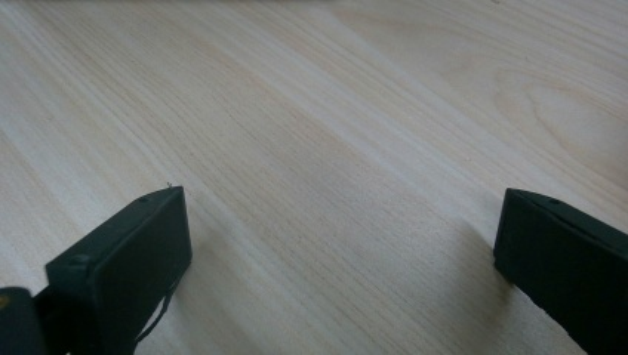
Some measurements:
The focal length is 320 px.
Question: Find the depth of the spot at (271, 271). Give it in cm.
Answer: Around 9.5 centimetres

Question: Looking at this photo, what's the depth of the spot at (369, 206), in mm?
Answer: Around 105 millimetres

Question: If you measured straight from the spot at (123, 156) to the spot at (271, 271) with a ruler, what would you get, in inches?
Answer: Around 2.7 inches

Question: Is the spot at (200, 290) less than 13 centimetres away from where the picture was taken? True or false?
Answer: True

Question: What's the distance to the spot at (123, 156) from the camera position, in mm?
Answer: Around 113 millimetres

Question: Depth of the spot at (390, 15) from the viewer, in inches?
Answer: Around 5.8 inches

